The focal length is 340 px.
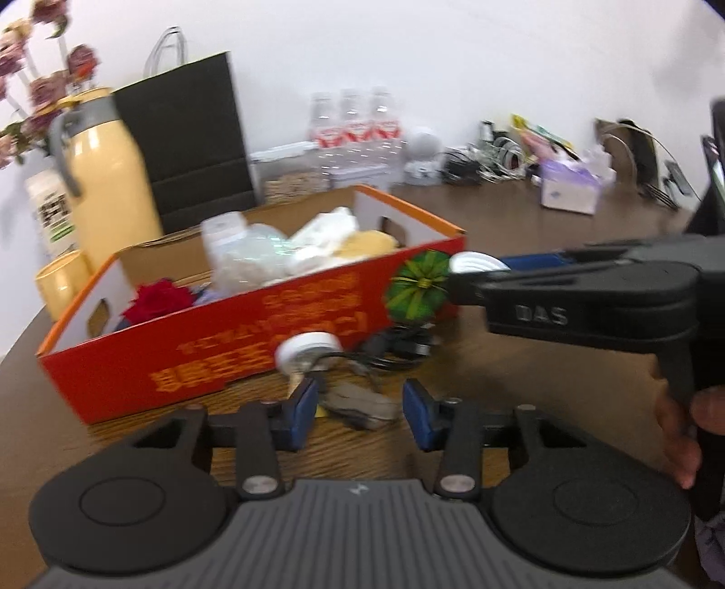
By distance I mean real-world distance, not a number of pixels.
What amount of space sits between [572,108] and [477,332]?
1.01 metres

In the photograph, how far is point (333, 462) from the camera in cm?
17.0

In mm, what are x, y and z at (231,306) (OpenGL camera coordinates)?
(-78, -2, -194)

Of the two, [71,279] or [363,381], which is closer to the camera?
[363,381]

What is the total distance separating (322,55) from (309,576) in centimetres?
78.0

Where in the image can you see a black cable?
(394, 345)

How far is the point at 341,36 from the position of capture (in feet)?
1.84

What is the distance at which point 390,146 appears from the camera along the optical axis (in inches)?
26.09

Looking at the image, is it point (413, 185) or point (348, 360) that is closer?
point (348, 360)

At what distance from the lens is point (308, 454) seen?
0.18m

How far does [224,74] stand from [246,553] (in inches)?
24.67

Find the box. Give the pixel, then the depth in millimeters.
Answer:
[272, 335], 216 millimeters

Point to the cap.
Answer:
(471, 263)

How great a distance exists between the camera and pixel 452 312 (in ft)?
0.88

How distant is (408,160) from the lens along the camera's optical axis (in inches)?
28.06

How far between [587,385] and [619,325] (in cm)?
13.6

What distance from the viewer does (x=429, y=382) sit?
214mm

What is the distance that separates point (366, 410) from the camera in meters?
0.19

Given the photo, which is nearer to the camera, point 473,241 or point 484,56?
point 473,241

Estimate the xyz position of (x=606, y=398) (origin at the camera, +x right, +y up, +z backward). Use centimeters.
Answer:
(16.1, -6.3, -17.4)
